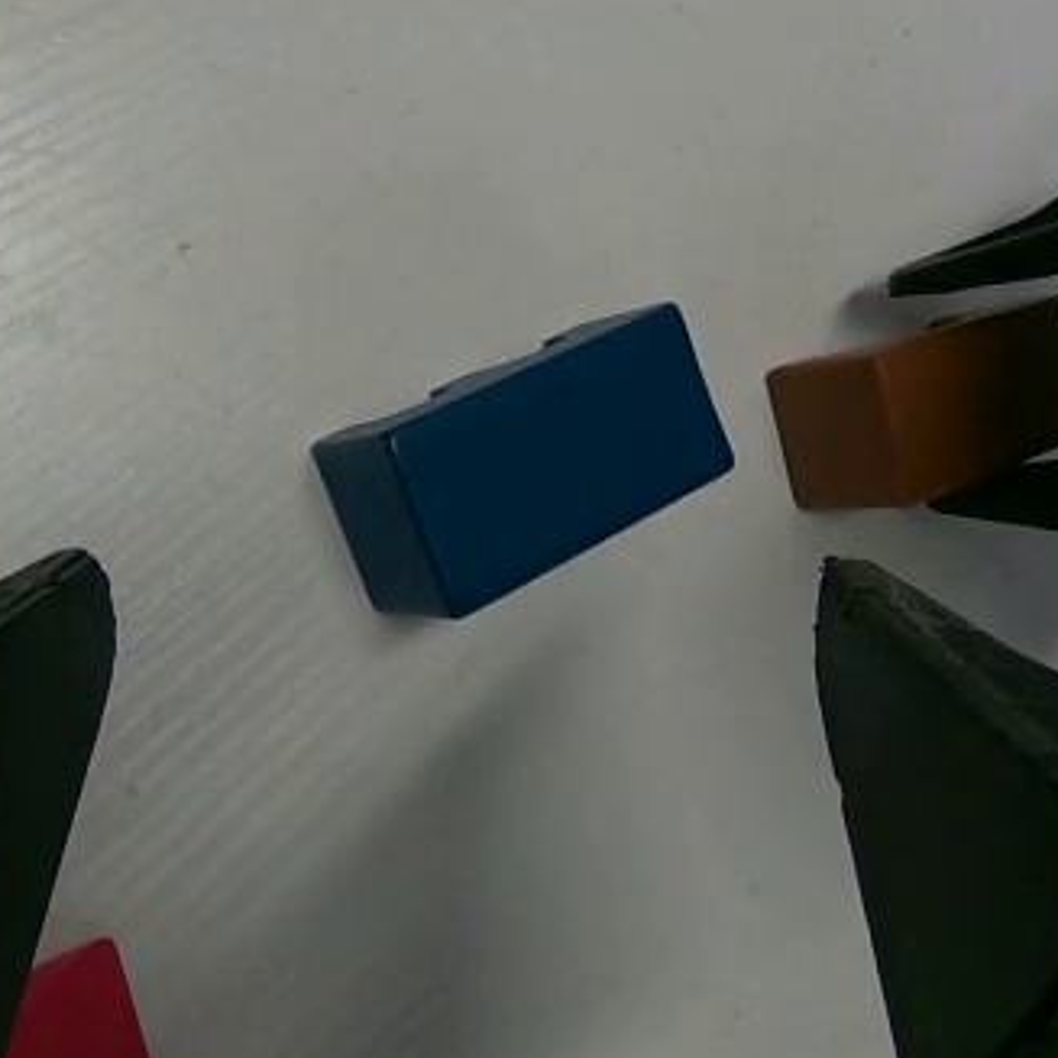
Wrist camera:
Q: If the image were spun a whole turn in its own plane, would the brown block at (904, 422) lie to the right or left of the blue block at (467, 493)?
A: right
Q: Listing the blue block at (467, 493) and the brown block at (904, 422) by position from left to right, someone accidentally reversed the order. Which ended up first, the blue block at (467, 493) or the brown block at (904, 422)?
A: the brown block
